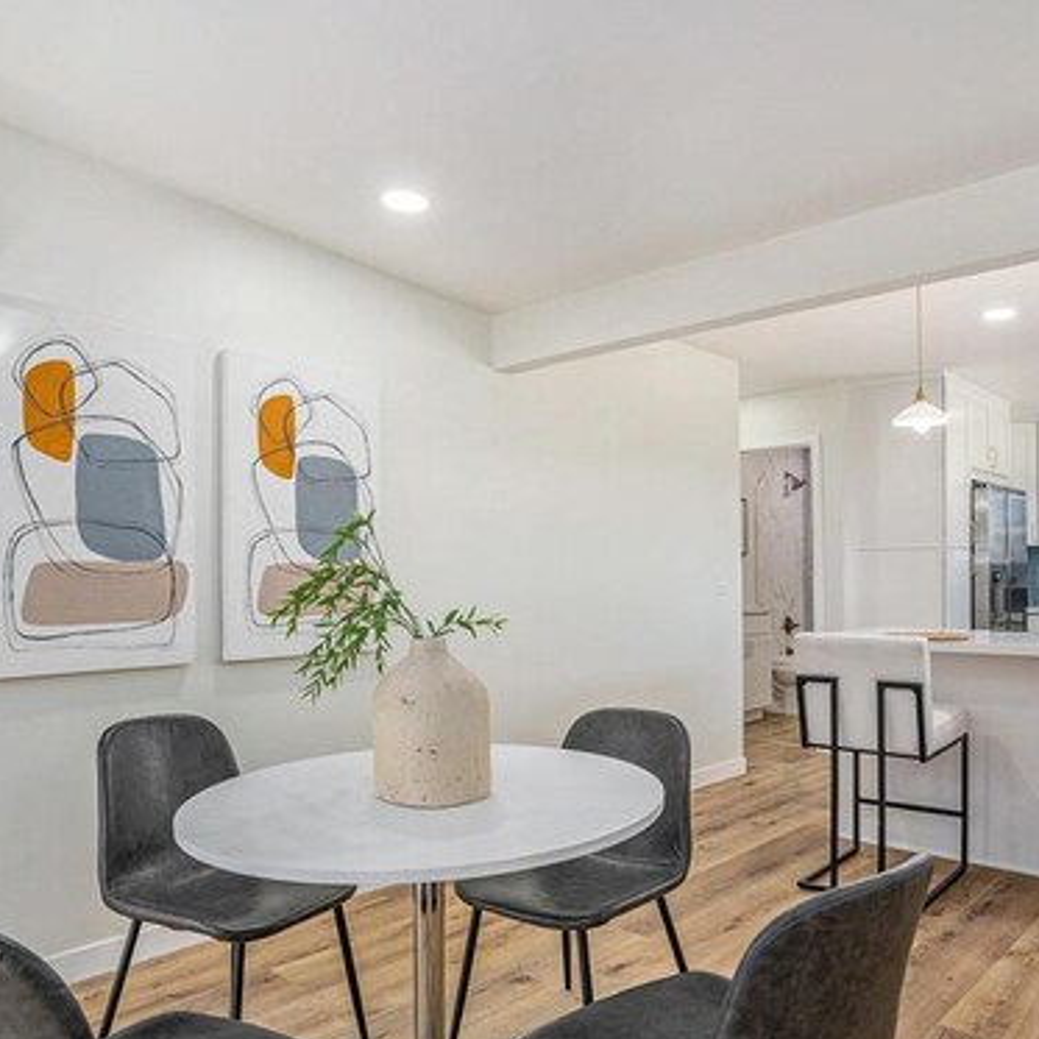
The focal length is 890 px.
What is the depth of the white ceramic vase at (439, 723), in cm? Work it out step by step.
Opposite edges: (432, 637), (432, 809)
Real size ≈ 33.2 cm
Size in pixels = 809 - 637 = 172 px
Depth = focal length × real size / size in pixels = 890 × 33.2 / 172 = 171.8 cm
